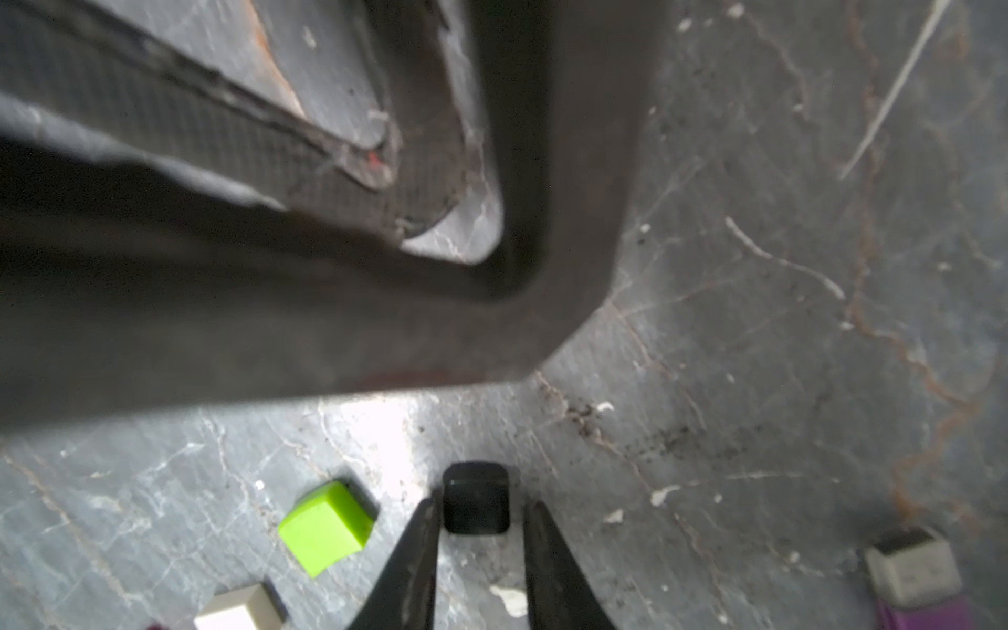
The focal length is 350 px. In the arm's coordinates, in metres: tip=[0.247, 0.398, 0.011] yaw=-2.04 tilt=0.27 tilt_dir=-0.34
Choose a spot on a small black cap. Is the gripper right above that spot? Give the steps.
Small black cap: pixel (478, 500)
Going straight down, the gripper lands at: (489, 517)
Offset right in the image ≈ -0.003 m
Offset up in the image ≈ 0.008 m
Image right, in the arm's axes = (cos(yaw), sin(yaw)) = (cos(-2.04), sin(-2.04)) = (-0.452, -0.892)
Image up, in the arm's axes = (-sin(yaw), cos(yaw)) = (0.892, -0.452)
Move = offset right × image right + offset up × image up = -0.003 × (-0.452, -0.892) + 0.008 × (0.892, -0.452) = (0.008, -0.001) m
Target = tip + move = (0.247, 0.398) + (0.008, -0.001) = (0.255, 0.397) m
Distance to move = √(0.008² + (-0.001)²) = 0.008 m
Lined up (within 0.02 m)? 0.008 < 0.02, so yes
